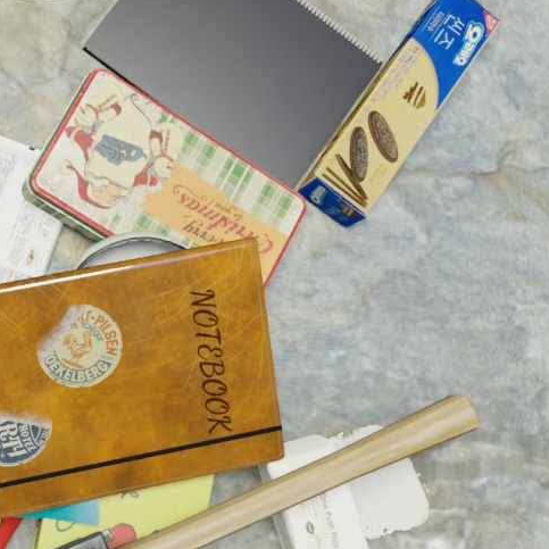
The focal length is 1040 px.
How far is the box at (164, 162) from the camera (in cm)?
81.0
